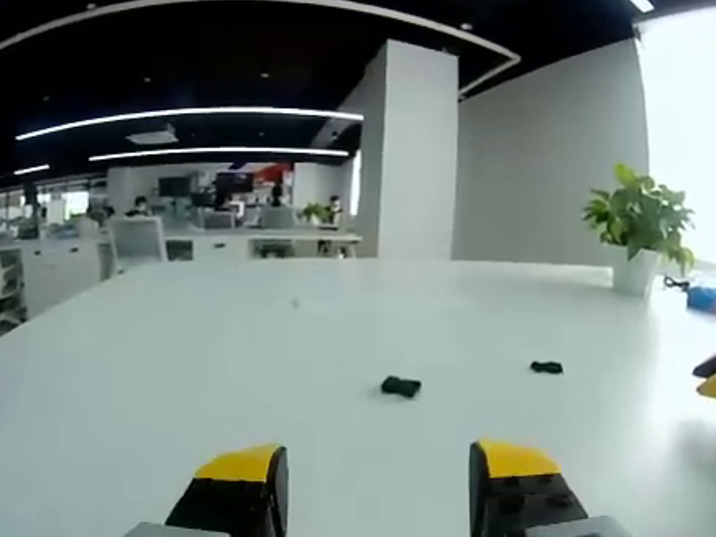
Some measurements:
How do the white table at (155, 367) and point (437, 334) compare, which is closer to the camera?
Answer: the white table at (155, 367)
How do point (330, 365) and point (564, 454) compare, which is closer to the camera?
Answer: point (564, 454)
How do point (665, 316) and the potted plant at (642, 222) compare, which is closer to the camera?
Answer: point (665, 316)
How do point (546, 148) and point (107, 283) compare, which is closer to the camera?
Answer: point (107, 283)
